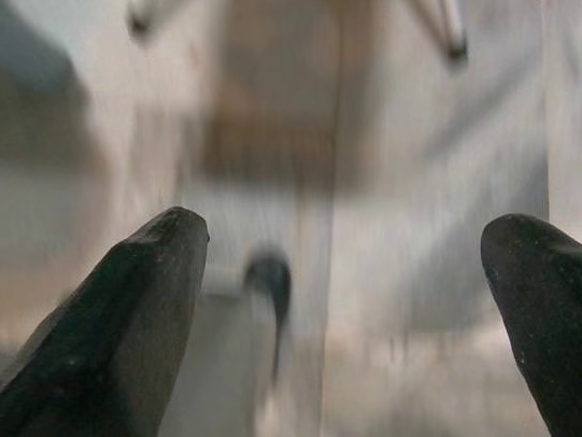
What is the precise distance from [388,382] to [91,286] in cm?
61.5

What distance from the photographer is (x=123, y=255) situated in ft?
0.242

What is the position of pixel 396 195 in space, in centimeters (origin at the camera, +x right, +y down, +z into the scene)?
(15.5, -3.5, 63.3)

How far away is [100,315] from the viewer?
62 mm

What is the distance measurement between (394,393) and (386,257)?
19.0cm

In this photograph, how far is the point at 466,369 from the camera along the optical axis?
0.612 m

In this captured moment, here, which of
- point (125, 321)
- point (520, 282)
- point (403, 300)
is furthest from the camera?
point (403, 300)

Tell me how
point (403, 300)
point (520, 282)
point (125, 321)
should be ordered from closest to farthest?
point (125, 321)
point (520, 282)
point (403, 300)

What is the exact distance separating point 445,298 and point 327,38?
425 mm

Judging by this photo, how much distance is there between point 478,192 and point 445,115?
12.3cm

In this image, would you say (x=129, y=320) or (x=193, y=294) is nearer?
(x=129, y=320)

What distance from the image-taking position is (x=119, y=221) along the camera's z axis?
2.172 ft

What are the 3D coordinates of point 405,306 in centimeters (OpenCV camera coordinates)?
(16.4, 12.5, 62.3)

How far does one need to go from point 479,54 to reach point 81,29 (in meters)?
0.621

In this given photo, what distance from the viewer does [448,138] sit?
2.079 feet

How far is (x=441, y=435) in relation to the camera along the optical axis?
60.6 centimetres

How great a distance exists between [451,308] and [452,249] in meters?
0.085

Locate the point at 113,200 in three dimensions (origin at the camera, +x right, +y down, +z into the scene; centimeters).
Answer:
(-26.7, -2.7, 66.7)

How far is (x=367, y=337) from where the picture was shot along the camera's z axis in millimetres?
622

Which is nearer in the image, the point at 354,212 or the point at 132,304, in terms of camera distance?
the point at 132,304

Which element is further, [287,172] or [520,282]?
[287,172]

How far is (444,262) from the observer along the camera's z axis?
2.046 feet

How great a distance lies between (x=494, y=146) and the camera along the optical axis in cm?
63.0
